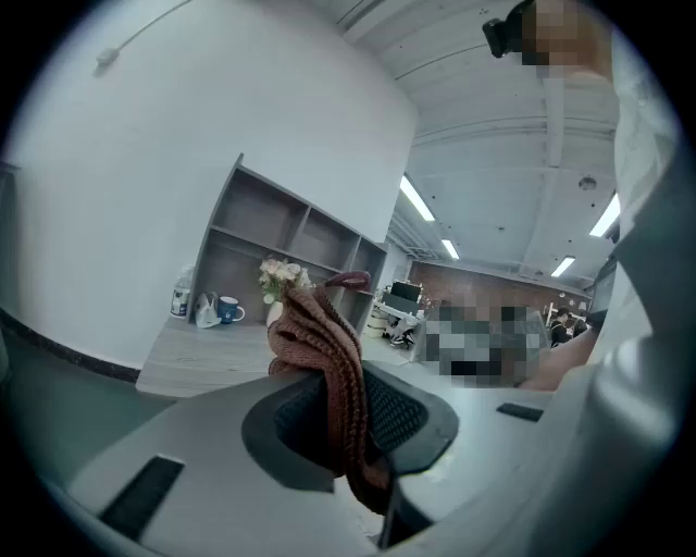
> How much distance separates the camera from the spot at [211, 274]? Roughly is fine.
about 22in
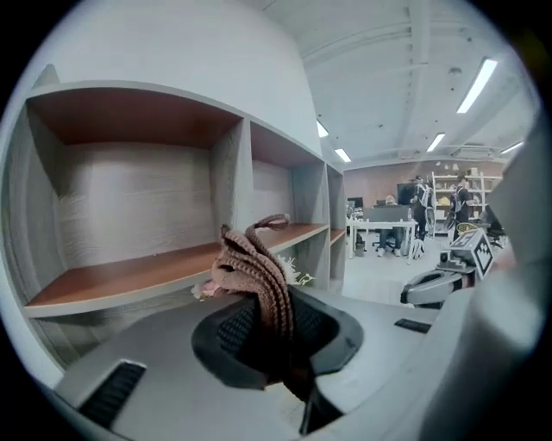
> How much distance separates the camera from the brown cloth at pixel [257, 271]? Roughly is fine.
about 3in
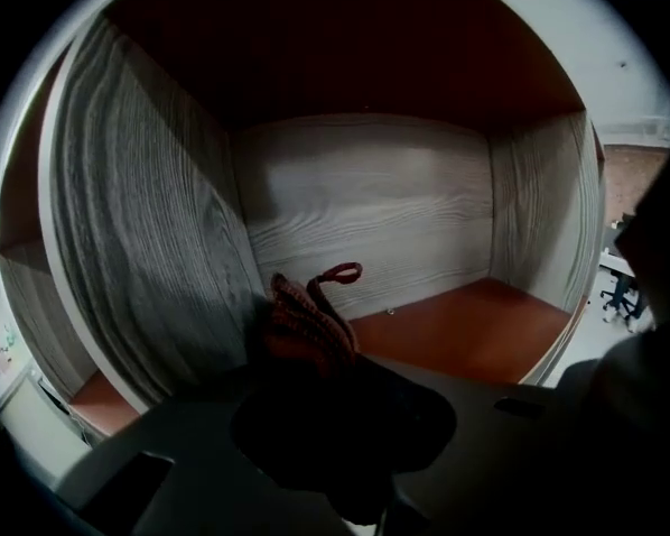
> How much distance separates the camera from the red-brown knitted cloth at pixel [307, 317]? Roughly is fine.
about 4in
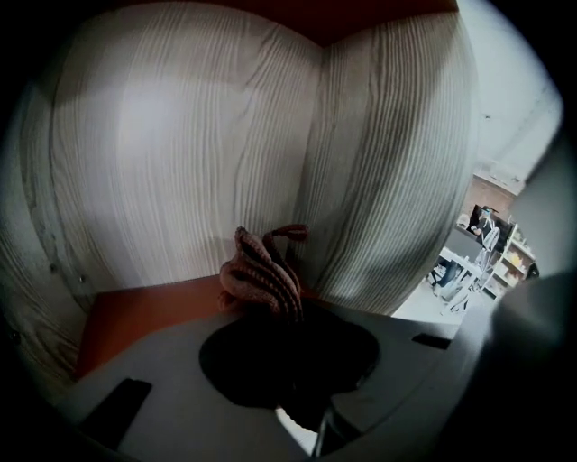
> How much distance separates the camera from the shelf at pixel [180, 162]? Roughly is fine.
about 3in
